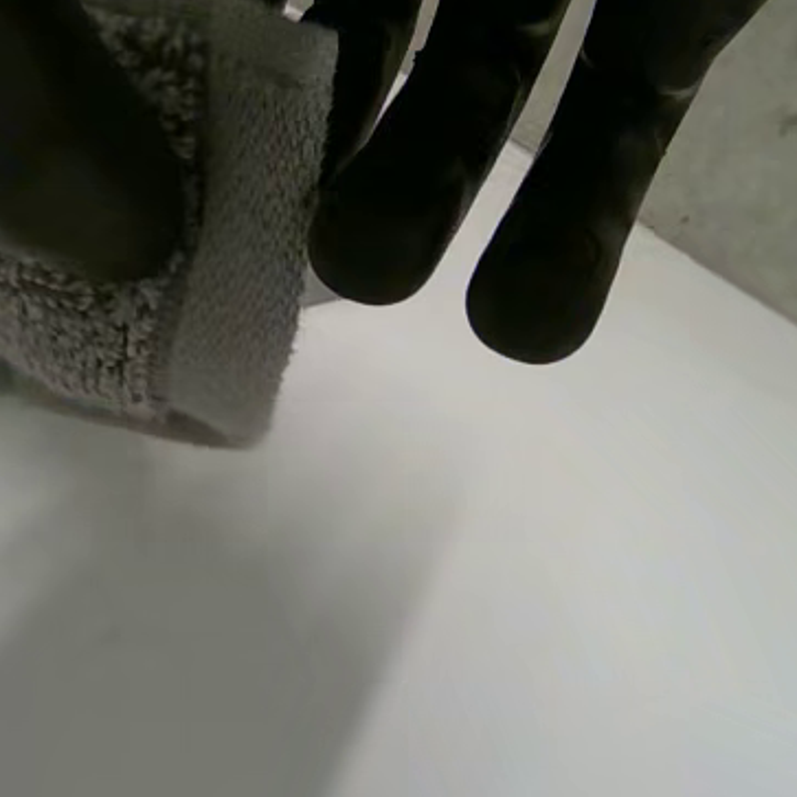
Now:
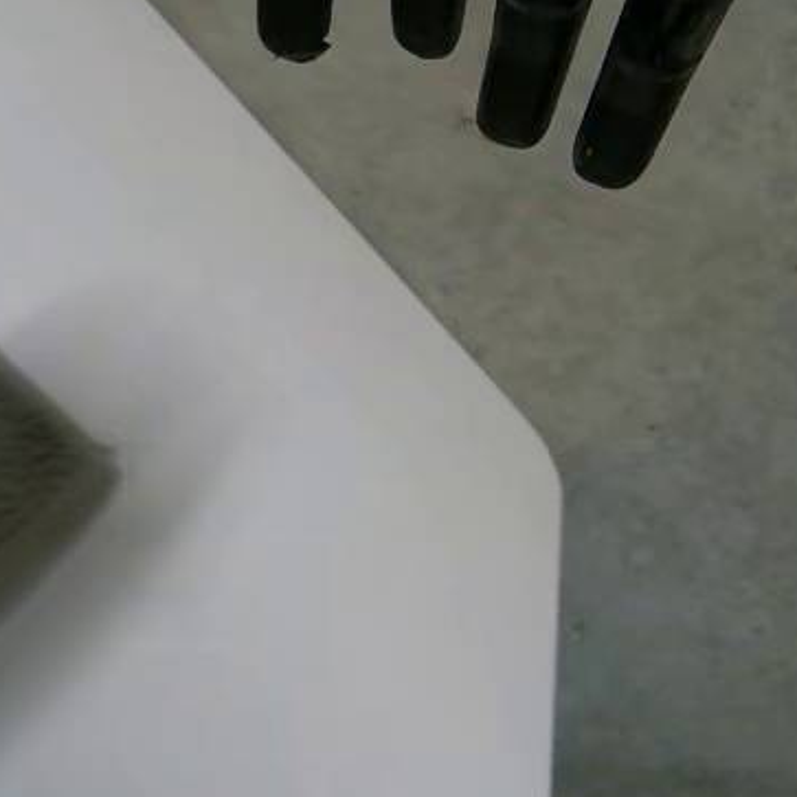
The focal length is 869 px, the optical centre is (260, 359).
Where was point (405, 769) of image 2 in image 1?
out of view
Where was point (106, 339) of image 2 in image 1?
[555, 381]
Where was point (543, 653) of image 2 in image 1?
out of view
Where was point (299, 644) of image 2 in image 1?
out of view
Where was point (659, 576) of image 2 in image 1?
out of view
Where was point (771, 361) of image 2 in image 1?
out of view
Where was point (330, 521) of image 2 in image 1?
out of view
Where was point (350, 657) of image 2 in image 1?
out of view
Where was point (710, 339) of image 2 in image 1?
out of view
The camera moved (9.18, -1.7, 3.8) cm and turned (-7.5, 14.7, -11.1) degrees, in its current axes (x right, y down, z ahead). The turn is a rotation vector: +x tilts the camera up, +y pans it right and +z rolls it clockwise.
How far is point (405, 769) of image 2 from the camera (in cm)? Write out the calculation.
Same point in image 1: out of view, so can't triangulate
Depth ~ 33.4 cm
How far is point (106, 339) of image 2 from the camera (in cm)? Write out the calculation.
Same point in image 1: (555, 381)
Lens distortion: small
Corrected for the turn = (555, 381) rotated by (7.5, -14.7, 11.1) degrees = (324, 302)
Parallax in x = 324 - 106 = 218 px
Pixels from centre = 324 - 260 = 64 px
Depth = (focal length * move right - pixels from centre * move ahead) / parallax = (869 * 9.18 - 64 * 3.8) / 218 = (7977.42 - 243.2) / 218 = 7734.22 / 218 = 35.5 cm
